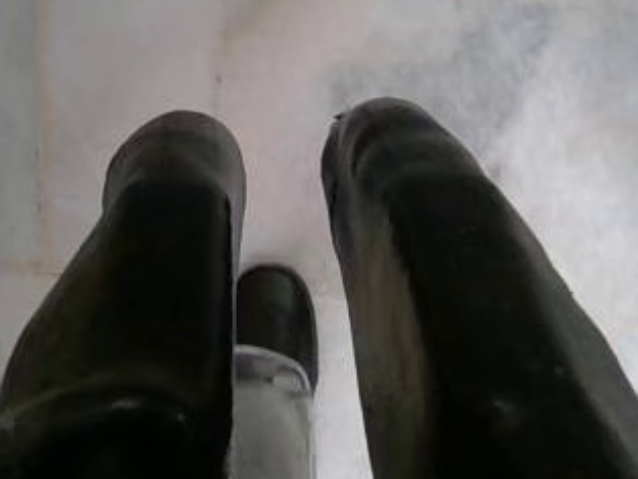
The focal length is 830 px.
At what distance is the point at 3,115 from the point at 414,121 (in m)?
0.609

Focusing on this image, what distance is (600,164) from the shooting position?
2.202 ft

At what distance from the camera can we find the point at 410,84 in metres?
0.660

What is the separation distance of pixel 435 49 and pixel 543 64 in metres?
0.087

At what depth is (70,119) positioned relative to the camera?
64.9 cm

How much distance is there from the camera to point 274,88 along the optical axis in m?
0.655

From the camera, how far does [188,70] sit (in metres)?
0.651

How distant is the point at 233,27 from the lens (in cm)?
64.9

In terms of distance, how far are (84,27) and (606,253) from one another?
1.505ft

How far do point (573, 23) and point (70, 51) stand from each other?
0.403 metres

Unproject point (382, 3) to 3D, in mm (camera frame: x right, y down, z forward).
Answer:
(50, -188, 653)

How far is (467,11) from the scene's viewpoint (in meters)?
0.656

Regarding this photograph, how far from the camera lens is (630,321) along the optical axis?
2.243 ft

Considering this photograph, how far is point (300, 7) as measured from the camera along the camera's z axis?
0.651 metres

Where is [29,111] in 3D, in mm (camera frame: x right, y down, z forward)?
(-235, -104, 648)

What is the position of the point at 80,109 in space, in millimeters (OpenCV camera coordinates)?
(-194, -106, 649)
